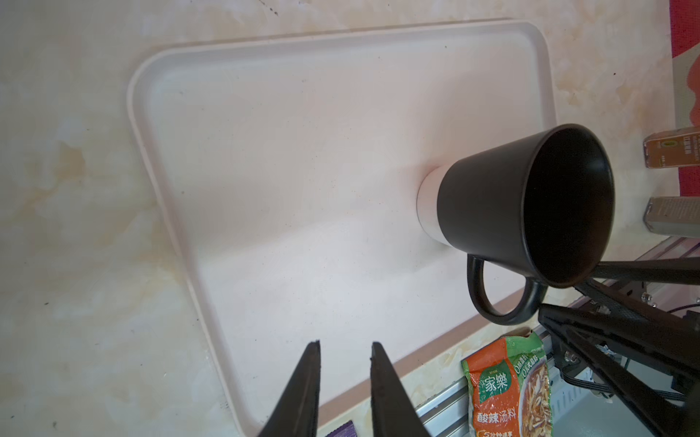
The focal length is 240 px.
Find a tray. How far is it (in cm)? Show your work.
Location: (295, 135)
Opposite edges: (320, 35), (429, 341)
Size in the image = √((429 - 320)² + (341 - 35)²) = 325 px
Actual size ≈ 26.7 cm
Distance from the camera = focal length · actual size / size in the image = 240 · 26.7 / 325 = 19.7 cm
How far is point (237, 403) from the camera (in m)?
0.180
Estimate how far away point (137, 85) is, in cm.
15.2
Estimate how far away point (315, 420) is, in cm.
8.0
